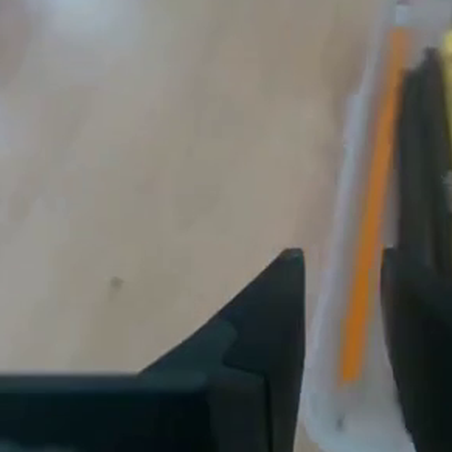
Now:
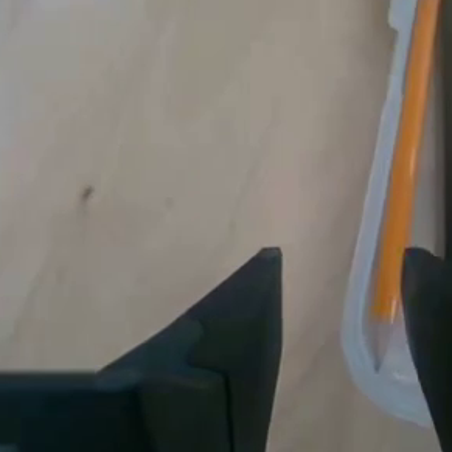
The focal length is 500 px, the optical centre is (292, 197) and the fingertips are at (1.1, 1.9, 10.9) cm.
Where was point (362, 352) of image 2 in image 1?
[324, 417]
